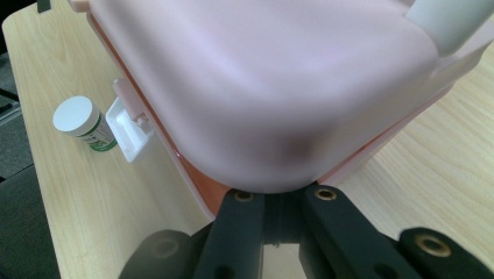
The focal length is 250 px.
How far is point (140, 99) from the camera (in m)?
0.162
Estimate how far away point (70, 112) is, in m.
0.249
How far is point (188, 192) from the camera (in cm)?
25.5
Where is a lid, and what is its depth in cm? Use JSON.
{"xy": [76, 116], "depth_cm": 24.6}
